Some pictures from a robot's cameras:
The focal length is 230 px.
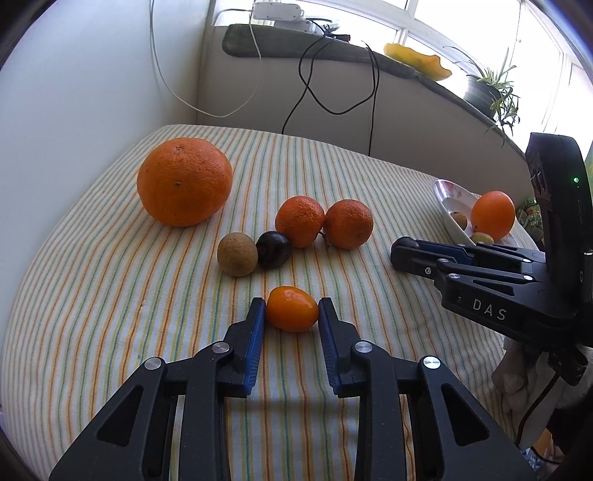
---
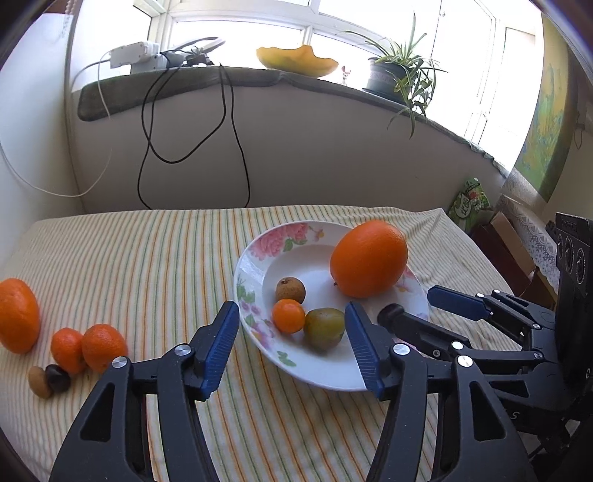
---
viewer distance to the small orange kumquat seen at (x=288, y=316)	15.5 cm
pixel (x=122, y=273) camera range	17.8 cm
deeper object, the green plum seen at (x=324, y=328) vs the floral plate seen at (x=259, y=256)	the floral plate
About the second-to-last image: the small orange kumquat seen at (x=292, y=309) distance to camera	10.7 cm
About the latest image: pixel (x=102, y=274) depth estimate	17.1 cm
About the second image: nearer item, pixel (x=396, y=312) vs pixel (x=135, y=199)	pixel (x=396, y=312)
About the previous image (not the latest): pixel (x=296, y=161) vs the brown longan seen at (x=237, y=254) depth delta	12.6 cm
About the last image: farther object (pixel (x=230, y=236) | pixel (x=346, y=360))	pixel (x=230, y=236)
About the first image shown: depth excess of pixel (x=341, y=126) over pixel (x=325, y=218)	29.0 cm
